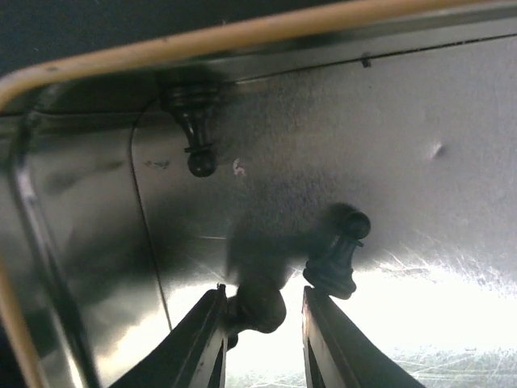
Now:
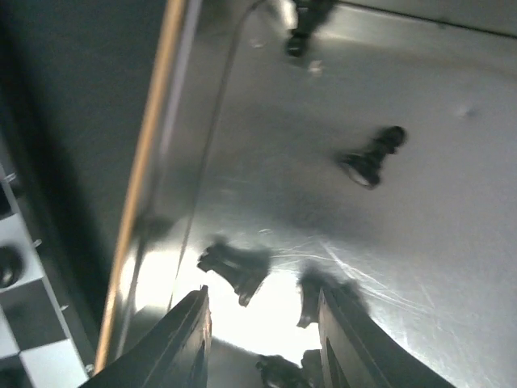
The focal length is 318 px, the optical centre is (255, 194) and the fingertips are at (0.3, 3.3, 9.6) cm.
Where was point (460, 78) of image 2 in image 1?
[416, 115]
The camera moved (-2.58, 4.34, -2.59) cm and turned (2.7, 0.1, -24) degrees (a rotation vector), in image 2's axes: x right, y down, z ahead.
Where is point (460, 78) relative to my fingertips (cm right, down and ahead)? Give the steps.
Match in image 1: (416, 115)
Lens distortion: small
Corrected for the turn = (416, 115) rotated by (-2.7, -0.1, 24) degrees = (429, 202)
Shift in y = 202 - 78 = 124 px
Pixels from centre = 202 - 194 = 8 px
Depth = (focal length · move down - pixels from centre · move ahead) / shift = (318 · 4.34 - 8 · (-2.59)) / 124 = (1380.12 - (-20.72)) / 124 = 1400.84 / 124 = 11.3 cm
Right of the camera = (x - centre x) · depth / focal length = (460 - 255) · 11.3 / 318 = 7.3 cm
Down from the camera = (y - centre y) · depth / focal length = (78 - 194) · 11.3 / 318 = -4.1 cm
From the fingertips = (right, down, depth) - fingertips = (7.3, -4.1, 11.3) - (0.3, 3.3, 9.6) = (7.0, -7.4, 1.7) cm
If I closed now, would that point be between the fingertips? no
